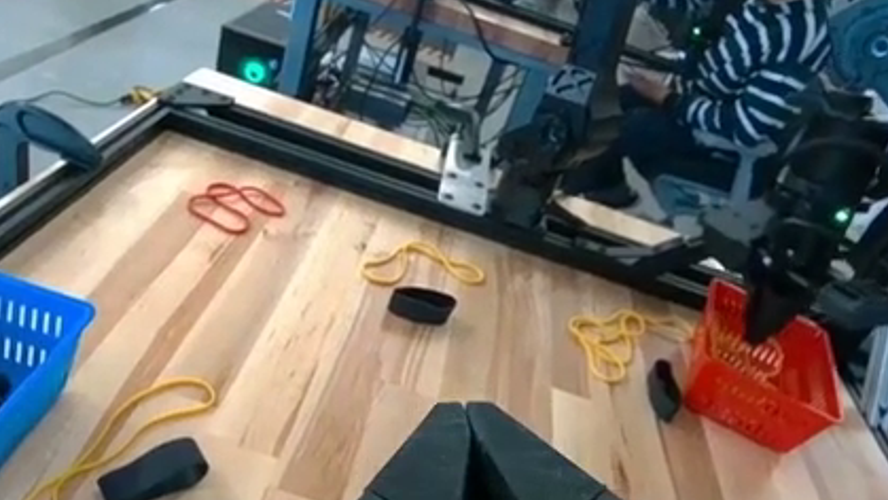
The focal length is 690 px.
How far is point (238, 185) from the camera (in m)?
0.642
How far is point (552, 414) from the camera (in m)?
0.513
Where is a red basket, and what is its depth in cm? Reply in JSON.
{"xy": [776, 403], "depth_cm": 53.0}
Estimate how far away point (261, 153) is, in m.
0.690
